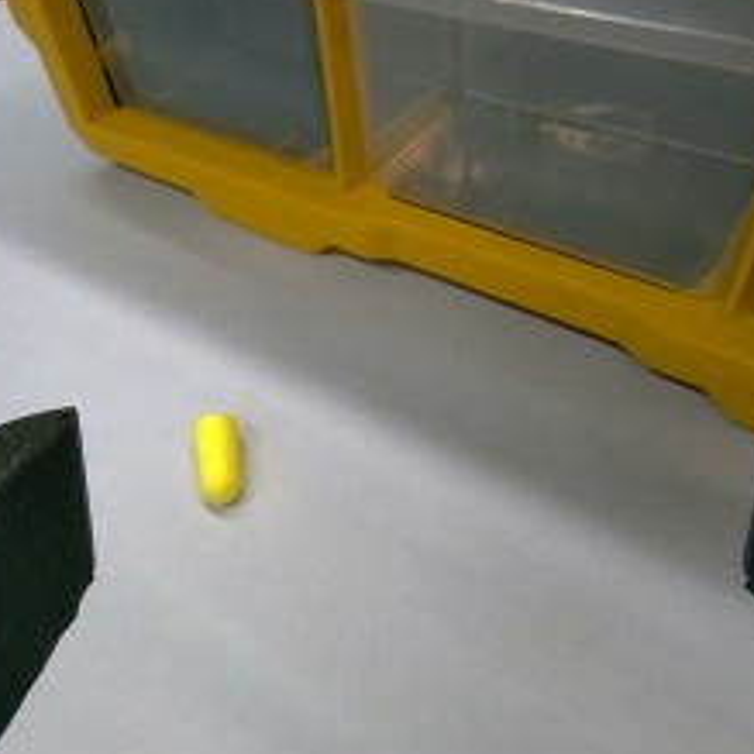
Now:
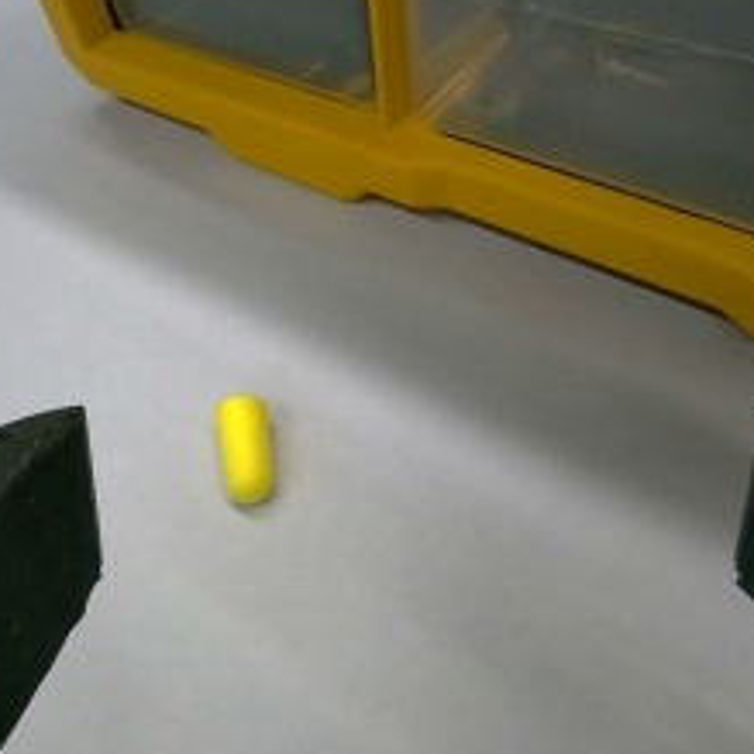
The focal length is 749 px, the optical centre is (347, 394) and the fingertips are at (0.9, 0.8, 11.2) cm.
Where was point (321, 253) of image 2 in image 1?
[289, 297]
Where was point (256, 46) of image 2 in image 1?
[236, 122]
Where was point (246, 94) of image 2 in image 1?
[226, 162]
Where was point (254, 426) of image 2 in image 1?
[226, 440]
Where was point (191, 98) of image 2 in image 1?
[179, 164]
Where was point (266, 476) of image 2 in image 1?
[236, 482]
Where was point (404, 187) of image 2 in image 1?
[360, 241]
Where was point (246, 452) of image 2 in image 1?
[218, 461]
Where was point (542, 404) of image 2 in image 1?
[475, 424]
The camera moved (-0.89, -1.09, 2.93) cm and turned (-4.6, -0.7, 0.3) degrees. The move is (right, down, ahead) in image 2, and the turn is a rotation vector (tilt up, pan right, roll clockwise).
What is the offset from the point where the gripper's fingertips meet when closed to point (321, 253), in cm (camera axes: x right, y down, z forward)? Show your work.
In image 1: (289, 297)
Lens distortion: small
Corrected for the turn = (289, 297) rotated by (4.6, 0.7, -0.3) degrees = (297, 235)
Parallax in x = 297 − 321 = -24 px
Pixels from centre = 297 − 347 = -50 px
Depth = (focal length × move right − pixels from centre × move ahead) / parallax = (749 × (-0.89) − (-50) × 2.93) / (-24) = (-666.61 − (-146.5)) / (-24) = -520.11 / (-24) = 21.7 cm
Right of the camera = (x − centre x) × depth / focal length = (321 − 347) × 21.7 / 749 = -0.8 cm
Down from the camera = (y − centre y) × depth / focal length = (253 − 394) × 21.7 / 749 = -4.1 cm
Offset = (right, down, depth) − fingertips = (-0.8, -4.1, 21.7) − (0.9, 0.8, 11.2) = (-1.7, -4.9, 10.5) cm
Would the fingertips close on that exact spot? no
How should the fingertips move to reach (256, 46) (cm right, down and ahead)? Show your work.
In image 1: (236, 122)
Lens distortion: small
Corrected for the turn = (236, 122) rotated by (4.6, 0.7, -0.3) degrees = (240, 53)
Parallax in x = 240 − 256 = -16 px
Pixels from centre = 240 − 347 = -107 px
Depth = (focal length × move right − pixels from centre × move ahead) / parallax = (749 × (-0.89) − (-107) × 2.93) / (-16) = (-666.61 − (-313.51)) / (-16) = -353.1 / (-16) = 22.1 cm
Right of the camera = (x − centre x) × depth / focal length = (256 − 347) × 22.1 / 749 = -2.7 cm
Down from the camera = (y − centre y) × depth / focal length = (46 − 394) × 22.1 / 749 = -10.3 cm
Offset = (right, down, depth) − fingertips = (-2.7, -10.3, 22.1) − (0.9, 0.8, 11.2) = (-3.6, -11.1, 10.9) cm
Would the fingertips close on that exact spot? no
